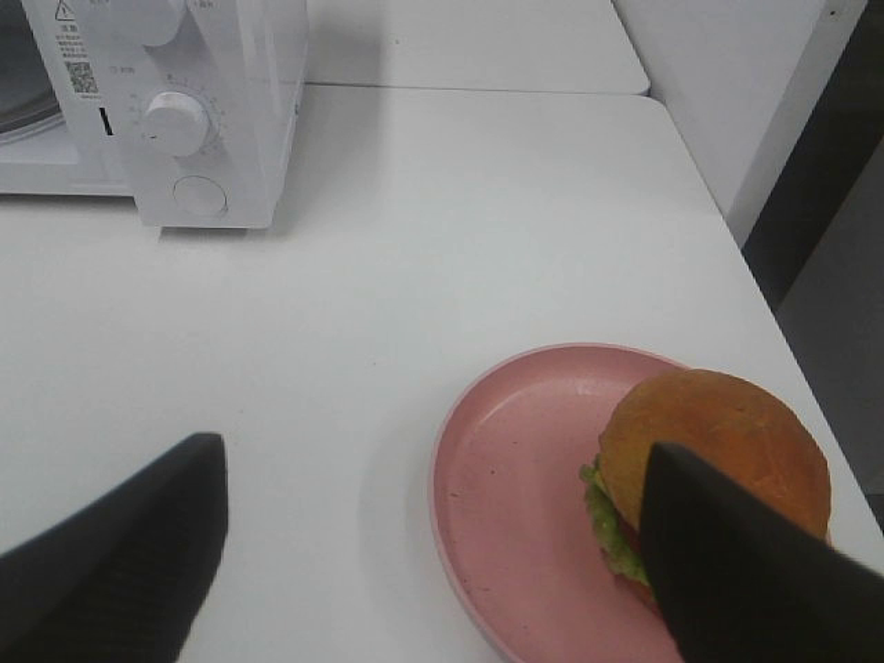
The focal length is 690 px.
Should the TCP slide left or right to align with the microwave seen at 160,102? left
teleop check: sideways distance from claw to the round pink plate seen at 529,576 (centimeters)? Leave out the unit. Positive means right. +4.6
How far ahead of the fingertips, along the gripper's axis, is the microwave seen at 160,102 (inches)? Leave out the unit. 13.5
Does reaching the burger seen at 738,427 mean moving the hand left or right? right
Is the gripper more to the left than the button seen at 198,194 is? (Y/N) N
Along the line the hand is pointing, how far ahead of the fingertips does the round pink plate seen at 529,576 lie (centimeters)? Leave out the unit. 16.6
